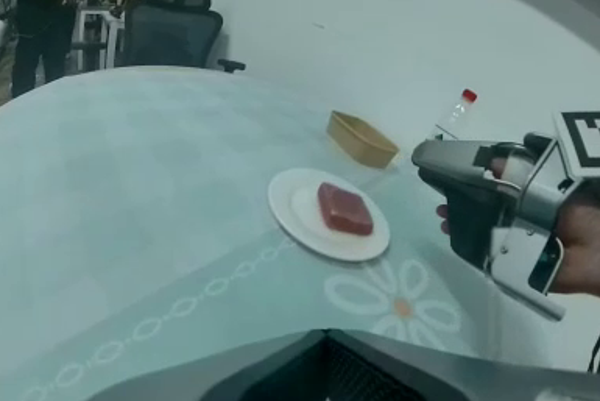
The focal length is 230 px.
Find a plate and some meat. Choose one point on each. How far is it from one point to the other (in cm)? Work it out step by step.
Plate: at (293, 203), depth ≈ 26.1 cm
Meat: at (342, 209), depth ≈ 25.3 cm
Offset in the image plane ≈ 5.4 cm
Depth offset = 26.1 − 25.3 = 0.8 cm
Total distance = √(offset in the image plane² + depth offset²) = √(5.4² + 0.8²) = 5.5 cm
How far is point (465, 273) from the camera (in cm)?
31.0
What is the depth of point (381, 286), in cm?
22.7
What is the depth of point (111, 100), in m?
0.28
